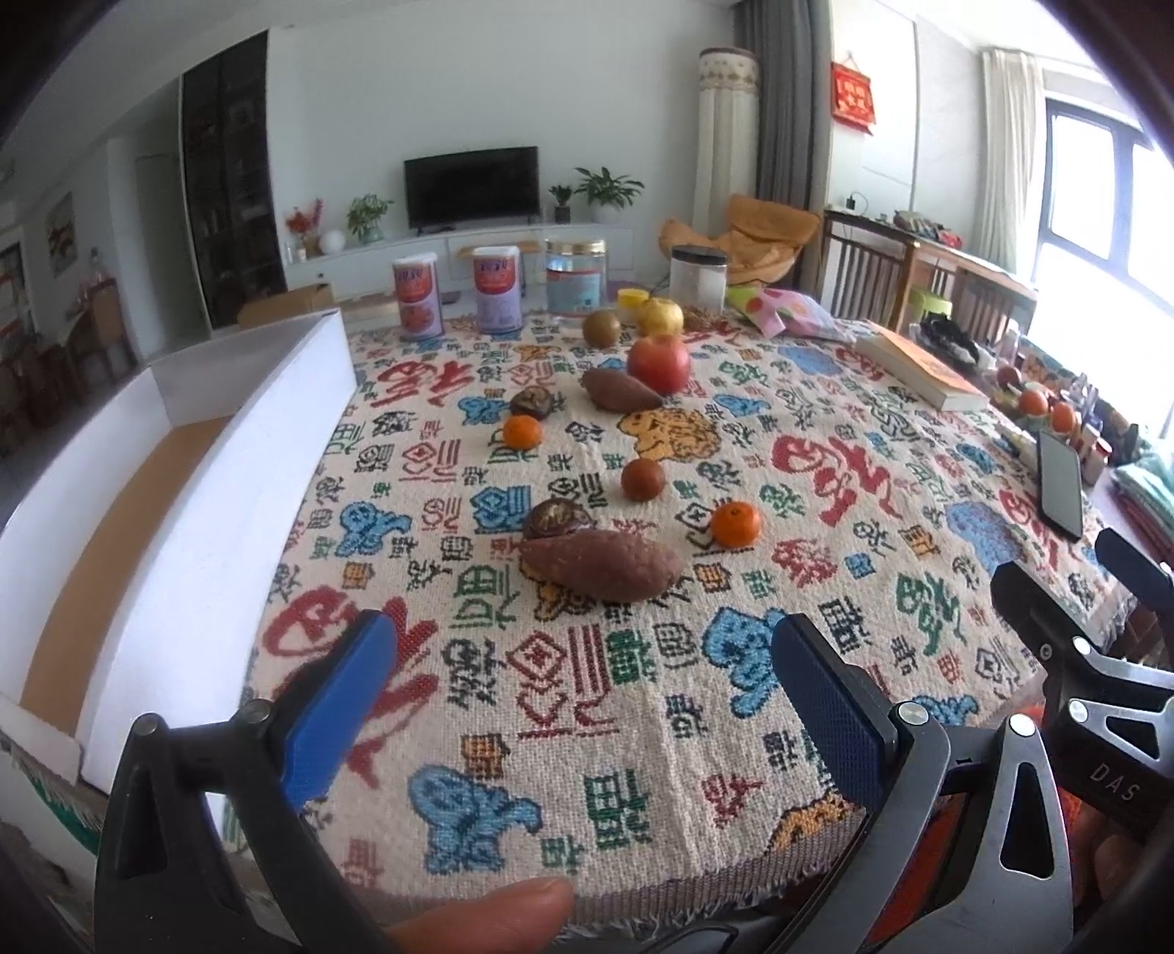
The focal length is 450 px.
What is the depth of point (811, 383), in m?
0.493
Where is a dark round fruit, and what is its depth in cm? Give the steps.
Location: (558, 519)
Edges: (523, 525), (583, 509)
Size in the image = √((583 - 523)² + (525 - 509)²) = 62 px
True size ≈ 4.0 cm
Distance from the camera = focal length · true size / size in the image = 450 · 4.0 / 62 = 29.0 cm
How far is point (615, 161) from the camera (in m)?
2.399
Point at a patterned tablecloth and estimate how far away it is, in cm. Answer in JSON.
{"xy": [624, 734], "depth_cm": 19.4}
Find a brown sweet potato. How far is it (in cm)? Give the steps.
Location: (600, 563)
Edges: (520, 559), (682, 571)
Size in the image = √((682 - 520)² + (571 - 559)²) = 162 px
True size ≈ 9.3 cm
Distance from the camera = focal length · true size / size in the image = 450 · 9.3 / 162 = 25.8 cm
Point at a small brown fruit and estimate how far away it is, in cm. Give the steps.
Location: (643, 479)
Edges: (643, 458), (643, 503)
Size in the image = 503 - 458 = 45 px
True size ≈ 3.2 cm
Distance from the camera = focal length · true size / size in the image = 450 · 3.2 / 45 = 32.0 cm
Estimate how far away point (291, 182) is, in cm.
204.9
